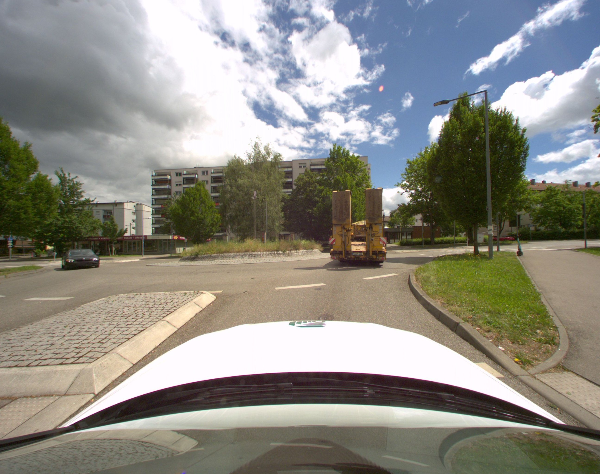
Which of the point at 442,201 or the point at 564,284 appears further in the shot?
the point at 442,201

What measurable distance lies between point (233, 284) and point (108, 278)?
6591 mm

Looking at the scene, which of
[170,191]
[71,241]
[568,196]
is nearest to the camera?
[71,241]

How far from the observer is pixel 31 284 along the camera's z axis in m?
8.87

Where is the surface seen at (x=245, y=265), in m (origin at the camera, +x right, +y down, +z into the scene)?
(-2.95, 1.50, 11.38)

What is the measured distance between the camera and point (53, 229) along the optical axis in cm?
3504

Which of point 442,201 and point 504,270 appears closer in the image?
point 504,270

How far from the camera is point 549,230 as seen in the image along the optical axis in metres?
54.2

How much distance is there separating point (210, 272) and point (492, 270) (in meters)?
10.4

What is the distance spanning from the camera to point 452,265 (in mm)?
7902

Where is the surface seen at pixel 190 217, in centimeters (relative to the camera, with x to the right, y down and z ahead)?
(-1732, -274, 3419)

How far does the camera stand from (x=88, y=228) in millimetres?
39406

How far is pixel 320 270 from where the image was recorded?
30.5 feet

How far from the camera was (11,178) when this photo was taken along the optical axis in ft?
41.7

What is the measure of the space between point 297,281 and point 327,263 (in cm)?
454

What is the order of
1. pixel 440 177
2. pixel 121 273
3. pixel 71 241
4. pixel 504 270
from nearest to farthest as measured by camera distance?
pixel 504 270, pixel 121 273, pixel 440 177, pixel 71 241

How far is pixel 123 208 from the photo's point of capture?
79226 millimetres

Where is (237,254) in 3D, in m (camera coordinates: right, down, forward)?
(-4.27, 1.15, 14.35)

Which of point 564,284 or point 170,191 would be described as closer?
point 564,284

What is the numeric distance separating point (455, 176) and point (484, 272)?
8.37 m

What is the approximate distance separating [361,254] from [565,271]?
6608mm

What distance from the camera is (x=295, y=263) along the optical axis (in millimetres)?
11869

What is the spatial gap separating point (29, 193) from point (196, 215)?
16.3 meters
